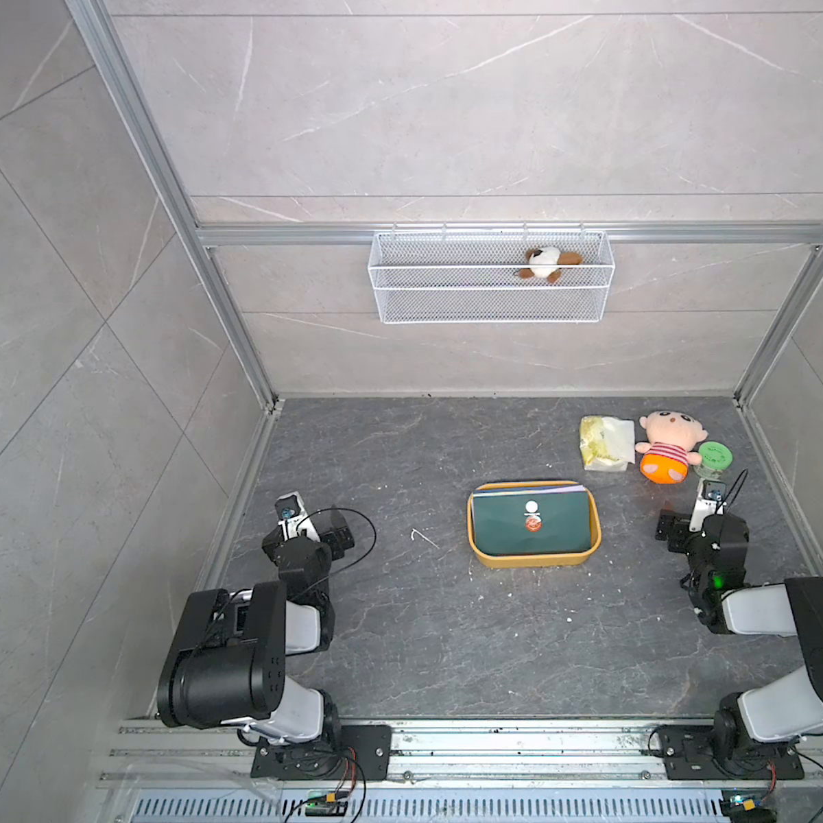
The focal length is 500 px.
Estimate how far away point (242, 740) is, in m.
0.76
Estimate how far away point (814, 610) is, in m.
0.49
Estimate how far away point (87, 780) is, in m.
0.72
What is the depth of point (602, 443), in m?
1.08
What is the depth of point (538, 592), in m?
0.91
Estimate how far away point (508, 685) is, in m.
0.81
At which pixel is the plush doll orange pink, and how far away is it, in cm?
(667, 455), 104.3 cm
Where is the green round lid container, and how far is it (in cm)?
(717, 457), 104.9 cm
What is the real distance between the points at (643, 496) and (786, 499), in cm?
33.3
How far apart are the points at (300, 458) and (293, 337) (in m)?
0.27
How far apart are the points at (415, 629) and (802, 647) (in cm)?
58.4
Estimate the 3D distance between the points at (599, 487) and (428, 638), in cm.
46.2
